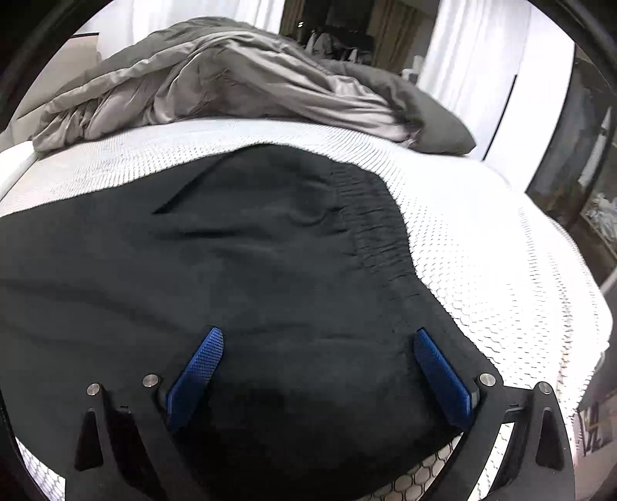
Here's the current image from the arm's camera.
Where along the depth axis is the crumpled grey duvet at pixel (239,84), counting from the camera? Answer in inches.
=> 19 inches
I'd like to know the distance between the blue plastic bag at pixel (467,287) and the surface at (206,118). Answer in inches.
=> no blue plastic bag visible
